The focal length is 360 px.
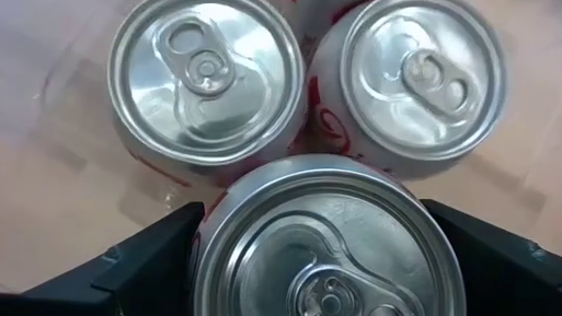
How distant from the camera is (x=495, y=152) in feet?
0.802

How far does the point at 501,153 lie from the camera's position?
0.803 ft

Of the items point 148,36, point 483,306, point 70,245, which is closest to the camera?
point 483,306

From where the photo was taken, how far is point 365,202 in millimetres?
85

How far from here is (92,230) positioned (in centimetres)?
21.3

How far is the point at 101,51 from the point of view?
0.222 metres

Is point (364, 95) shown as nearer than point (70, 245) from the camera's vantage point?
Yes

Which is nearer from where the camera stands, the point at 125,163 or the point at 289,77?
the point at 289,77

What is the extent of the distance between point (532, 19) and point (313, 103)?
23.3 centimetres

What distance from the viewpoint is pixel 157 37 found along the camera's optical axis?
102 mm

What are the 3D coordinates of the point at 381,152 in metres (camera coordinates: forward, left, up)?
(0.109, -0.031, 0.002)

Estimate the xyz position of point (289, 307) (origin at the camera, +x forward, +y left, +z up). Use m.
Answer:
(0.081, -0.002, -0.034)

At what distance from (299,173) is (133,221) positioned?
16.5cm

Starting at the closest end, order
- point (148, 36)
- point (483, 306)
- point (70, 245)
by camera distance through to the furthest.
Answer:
1. point (483, 306)
2. point (148, 36)
3. point (70, 245)

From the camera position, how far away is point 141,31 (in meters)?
0.102

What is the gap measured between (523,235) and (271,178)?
0.236 m

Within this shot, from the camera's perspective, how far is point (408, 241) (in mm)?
84

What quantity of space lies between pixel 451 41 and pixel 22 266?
0.814 ft

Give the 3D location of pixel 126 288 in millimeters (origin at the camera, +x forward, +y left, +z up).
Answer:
(62, 27, -23)

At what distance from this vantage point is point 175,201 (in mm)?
219

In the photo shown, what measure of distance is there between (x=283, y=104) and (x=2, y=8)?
0.218 meters

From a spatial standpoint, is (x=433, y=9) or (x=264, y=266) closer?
(x=264, y=266)

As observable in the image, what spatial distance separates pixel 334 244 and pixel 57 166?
0.648 feet
